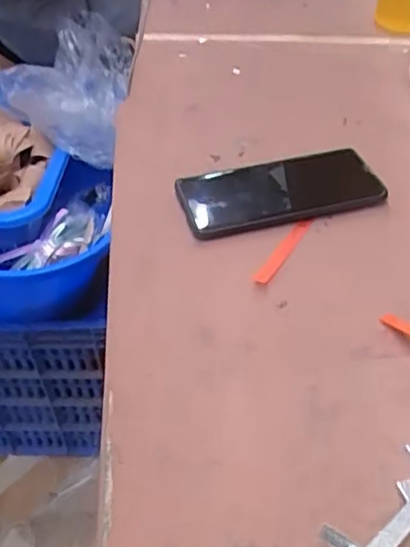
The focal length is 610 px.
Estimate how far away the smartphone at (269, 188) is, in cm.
50.1
